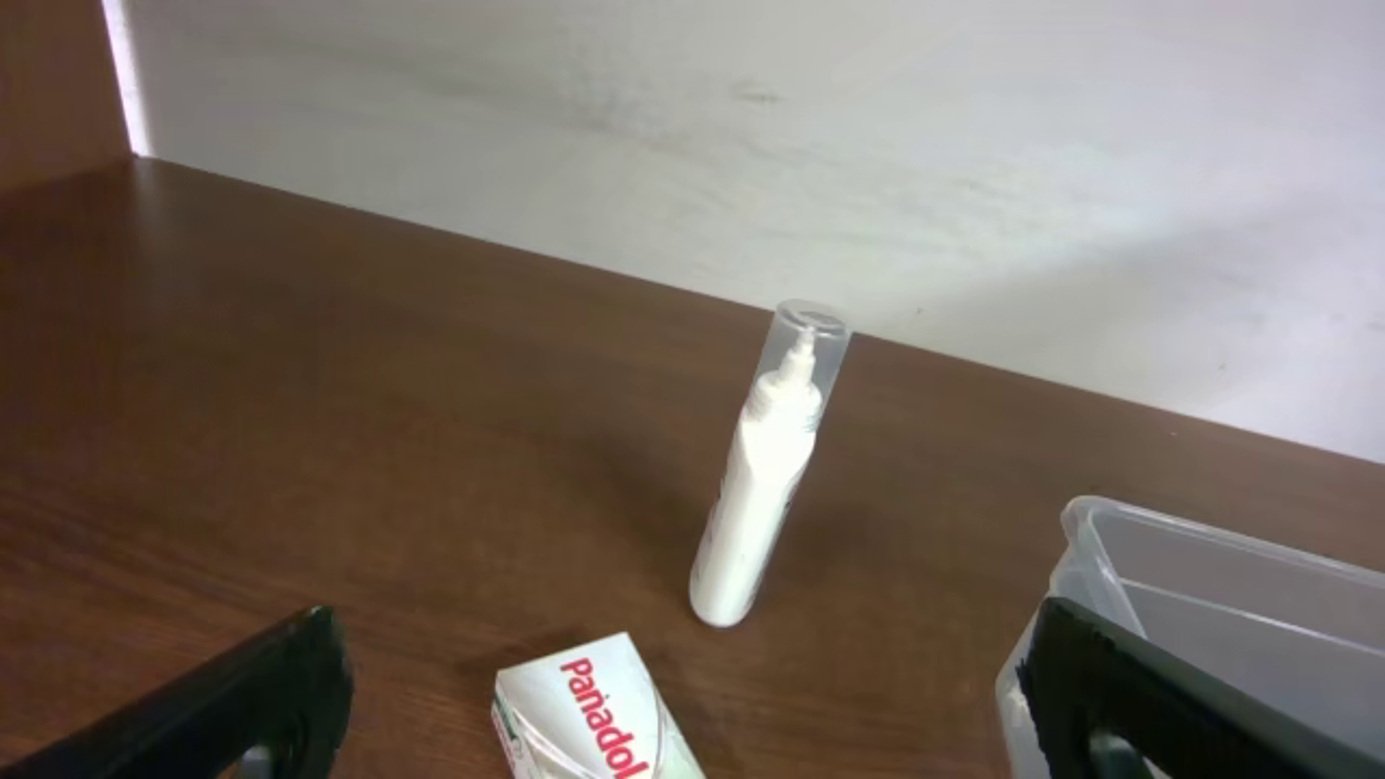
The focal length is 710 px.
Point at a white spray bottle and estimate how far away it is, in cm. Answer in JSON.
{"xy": [806, 345], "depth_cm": 25.7}
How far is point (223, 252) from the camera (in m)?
0.514
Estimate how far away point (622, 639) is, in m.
0.258
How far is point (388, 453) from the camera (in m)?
0.362
